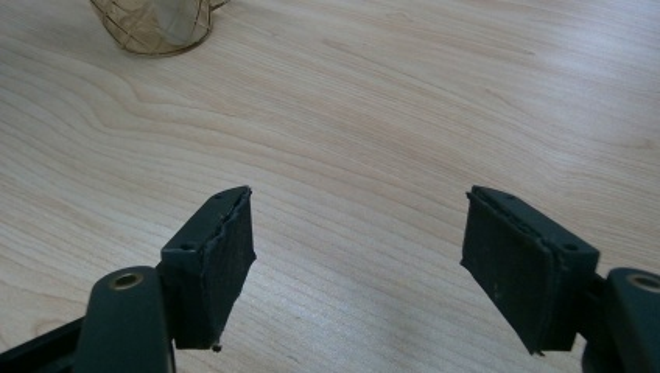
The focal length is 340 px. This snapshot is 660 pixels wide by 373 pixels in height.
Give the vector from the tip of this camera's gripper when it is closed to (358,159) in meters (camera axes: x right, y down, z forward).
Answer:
(0.007, -0.023, 0.071)

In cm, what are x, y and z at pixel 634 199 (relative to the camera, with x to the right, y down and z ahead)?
(15.9, 0.6, 17.5)

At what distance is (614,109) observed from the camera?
21.3cm

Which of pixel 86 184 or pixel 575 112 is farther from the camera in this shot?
pixel 575 112

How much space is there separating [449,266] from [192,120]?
0.16 meters

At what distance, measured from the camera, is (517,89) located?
22.0 centimetres

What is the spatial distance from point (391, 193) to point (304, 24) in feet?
0.52

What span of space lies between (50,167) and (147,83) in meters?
0.07

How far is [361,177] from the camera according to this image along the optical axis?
0.579ft

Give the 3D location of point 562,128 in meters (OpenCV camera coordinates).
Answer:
(0.141, -0.036, 0.202)

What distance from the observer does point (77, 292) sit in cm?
13.9

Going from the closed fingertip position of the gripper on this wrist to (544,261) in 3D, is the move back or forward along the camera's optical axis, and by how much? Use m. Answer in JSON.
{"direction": "back", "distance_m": 0.044}

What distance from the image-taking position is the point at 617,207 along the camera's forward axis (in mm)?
172

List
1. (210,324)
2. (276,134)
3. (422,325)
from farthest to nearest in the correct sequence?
(276,134), (422,325), (210,324)

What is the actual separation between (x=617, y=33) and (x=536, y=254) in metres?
0.29

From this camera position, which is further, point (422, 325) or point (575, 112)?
point (575, 112)

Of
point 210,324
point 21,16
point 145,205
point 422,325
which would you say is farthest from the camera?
point 21,16

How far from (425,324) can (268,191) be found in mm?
94

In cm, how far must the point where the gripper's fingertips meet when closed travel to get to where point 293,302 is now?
5.4

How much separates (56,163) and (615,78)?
0.35m

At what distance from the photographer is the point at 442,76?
224 mm

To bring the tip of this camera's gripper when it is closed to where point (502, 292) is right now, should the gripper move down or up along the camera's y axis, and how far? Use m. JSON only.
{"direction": "down", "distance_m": 0.018}

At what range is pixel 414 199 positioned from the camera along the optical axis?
170mm

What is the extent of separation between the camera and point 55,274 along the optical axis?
143mm

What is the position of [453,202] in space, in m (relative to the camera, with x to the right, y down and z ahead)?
(0.063, 0.008, 0.170)

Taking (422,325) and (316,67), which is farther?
(316,67)

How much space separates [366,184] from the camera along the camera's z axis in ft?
0.57
